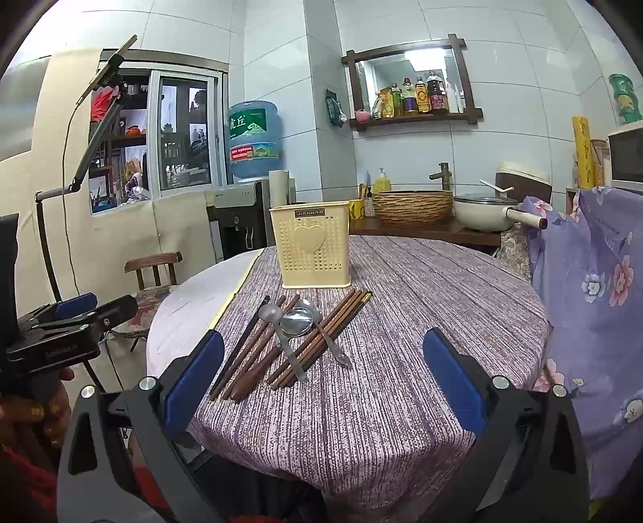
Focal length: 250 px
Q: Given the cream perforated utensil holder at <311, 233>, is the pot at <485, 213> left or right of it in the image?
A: right
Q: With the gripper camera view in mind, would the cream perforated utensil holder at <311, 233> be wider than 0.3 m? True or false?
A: false
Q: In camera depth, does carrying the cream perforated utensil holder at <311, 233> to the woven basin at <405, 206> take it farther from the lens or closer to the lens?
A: farther
